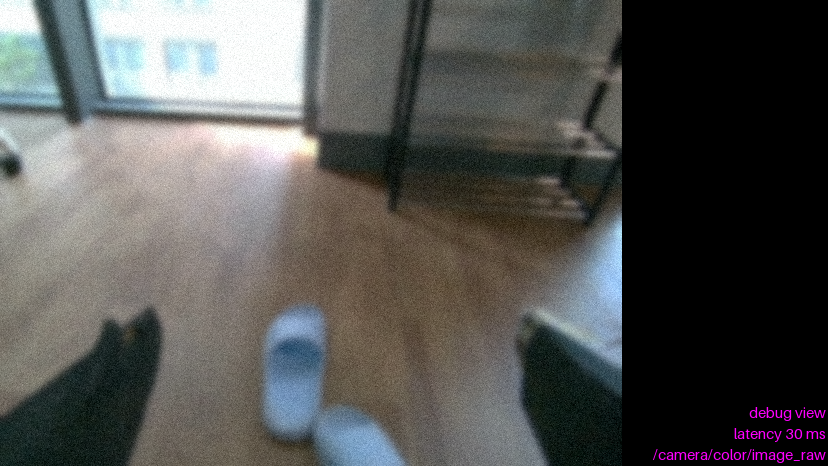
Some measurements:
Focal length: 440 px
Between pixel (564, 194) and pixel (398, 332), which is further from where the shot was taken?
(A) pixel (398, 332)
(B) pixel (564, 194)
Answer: B
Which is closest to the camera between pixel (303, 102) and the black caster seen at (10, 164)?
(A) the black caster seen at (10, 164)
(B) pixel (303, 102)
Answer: A
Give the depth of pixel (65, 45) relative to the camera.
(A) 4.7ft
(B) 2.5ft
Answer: A
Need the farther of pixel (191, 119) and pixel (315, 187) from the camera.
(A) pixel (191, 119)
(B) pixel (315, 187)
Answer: A
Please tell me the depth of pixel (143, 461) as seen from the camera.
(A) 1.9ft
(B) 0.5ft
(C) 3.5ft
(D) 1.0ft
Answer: A
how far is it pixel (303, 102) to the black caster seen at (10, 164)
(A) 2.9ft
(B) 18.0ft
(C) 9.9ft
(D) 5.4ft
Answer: A
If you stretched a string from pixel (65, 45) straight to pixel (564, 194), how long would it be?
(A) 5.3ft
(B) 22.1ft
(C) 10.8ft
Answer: A
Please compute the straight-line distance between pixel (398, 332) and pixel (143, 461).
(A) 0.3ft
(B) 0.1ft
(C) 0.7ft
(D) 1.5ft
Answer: D
